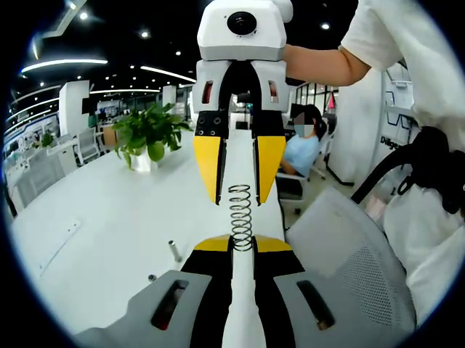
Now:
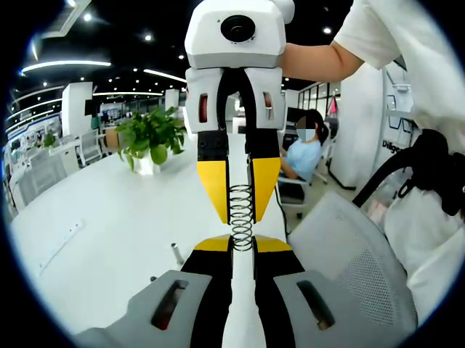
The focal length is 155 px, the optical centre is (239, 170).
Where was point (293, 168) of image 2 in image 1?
[290, 164]
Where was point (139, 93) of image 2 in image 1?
[137, 90]
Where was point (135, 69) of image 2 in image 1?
[132, 67]
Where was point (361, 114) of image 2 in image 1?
[359, 110]
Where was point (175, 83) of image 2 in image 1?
[172, 79]
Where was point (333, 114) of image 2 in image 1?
[331, 109]
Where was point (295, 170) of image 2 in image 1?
[293, 166]
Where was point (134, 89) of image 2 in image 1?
[131, 86]
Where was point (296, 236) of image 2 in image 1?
[295, 233]
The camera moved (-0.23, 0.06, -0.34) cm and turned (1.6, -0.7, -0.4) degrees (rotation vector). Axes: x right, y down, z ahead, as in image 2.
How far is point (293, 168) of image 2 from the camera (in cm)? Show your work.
Same point in image 1: (290, 164)
Lens distortion: small
Corrected for the turn = (290, 164) rotated by (-1.6, 0.7, 0.4) degrees = (292, 169)
Disparity in x = 292 − 293 = -1 px, too small to triangulate
Depth ≈ 105.9 cm
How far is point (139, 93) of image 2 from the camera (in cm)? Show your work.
Same point in image 1: (137, 90)
Lens distortion: too large to triangulate
Depth ≈ 481.1 cm
